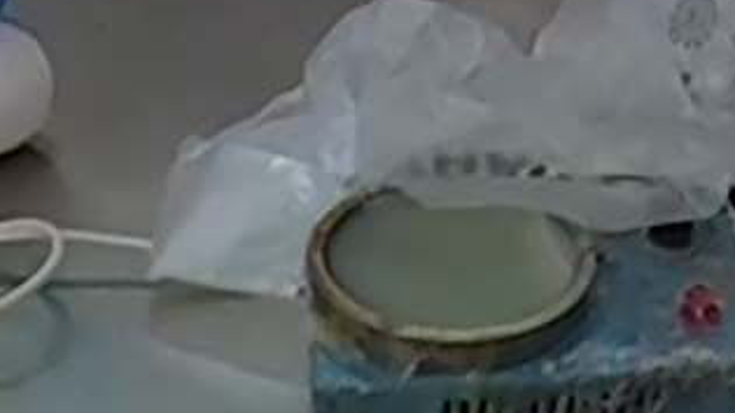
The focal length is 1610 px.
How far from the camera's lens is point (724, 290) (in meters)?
0.53

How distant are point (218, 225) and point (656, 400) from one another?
17.8 cm

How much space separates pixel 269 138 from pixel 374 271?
0.259 feet

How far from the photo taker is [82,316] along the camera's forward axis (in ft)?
1.96

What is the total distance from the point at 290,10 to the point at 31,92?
0.31 m

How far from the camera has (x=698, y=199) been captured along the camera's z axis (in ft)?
1.73

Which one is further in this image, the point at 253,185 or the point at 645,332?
the point at 253,185

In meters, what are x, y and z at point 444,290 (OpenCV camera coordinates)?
(0.026, 0.028, 0.548)

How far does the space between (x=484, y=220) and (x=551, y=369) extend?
0.202 feet

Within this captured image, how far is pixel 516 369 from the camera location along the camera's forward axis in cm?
49.8

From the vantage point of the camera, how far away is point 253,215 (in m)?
0.59

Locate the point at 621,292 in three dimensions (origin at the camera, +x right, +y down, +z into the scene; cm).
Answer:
(8.4, 2.9, 53.2)

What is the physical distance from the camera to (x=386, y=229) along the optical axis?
1.825 feet

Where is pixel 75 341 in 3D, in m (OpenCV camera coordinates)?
(-0.104, 0.048, 0.590)

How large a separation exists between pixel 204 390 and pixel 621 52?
0.632 ft

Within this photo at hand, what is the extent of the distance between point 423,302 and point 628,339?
0.08m

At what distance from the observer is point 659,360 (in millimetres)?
503

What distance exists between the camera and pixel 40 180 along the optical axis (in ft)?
2.32

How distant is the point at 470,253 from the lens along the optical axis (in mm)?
542
